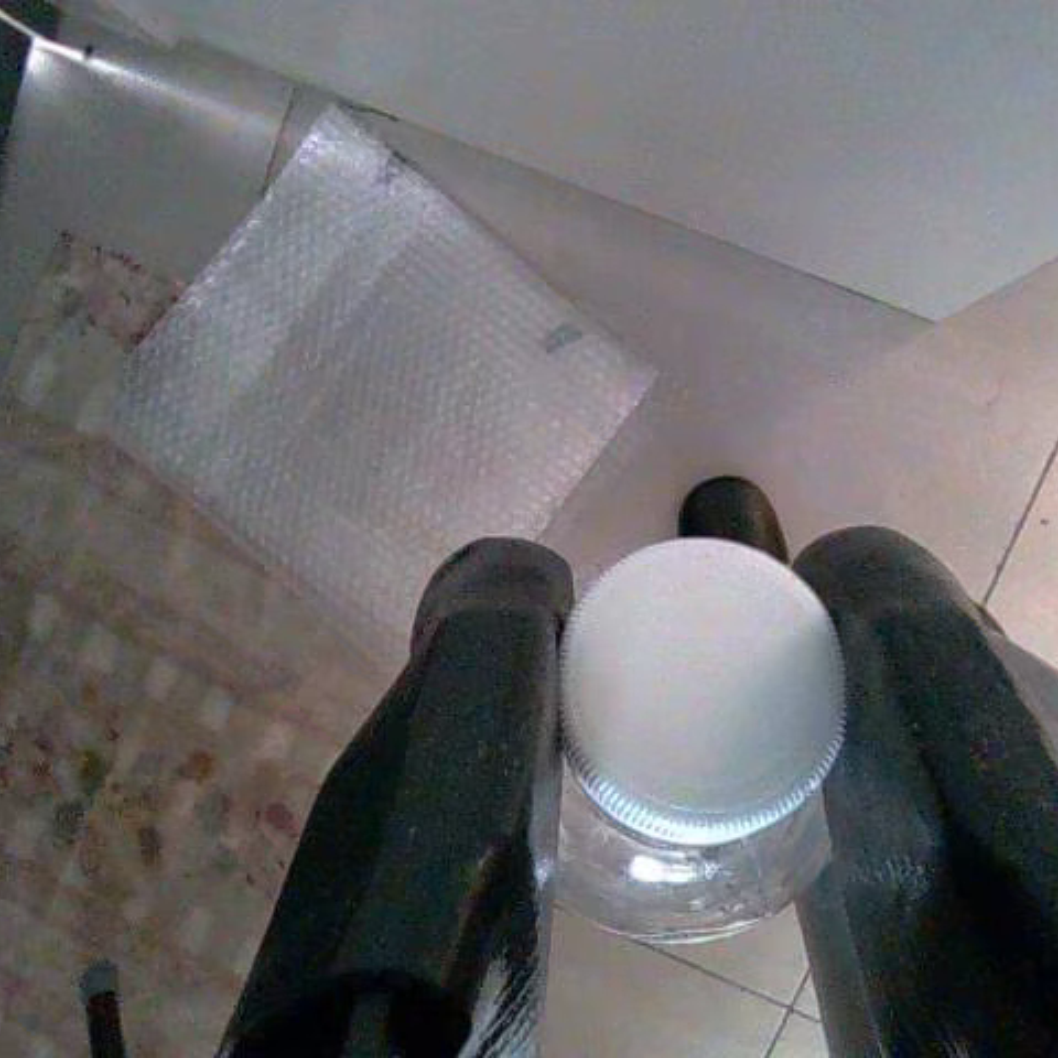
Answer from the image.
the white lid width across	1.0 inches.
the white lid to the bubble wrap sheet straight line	23.4 inches.
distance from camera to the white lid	3.2 inches.
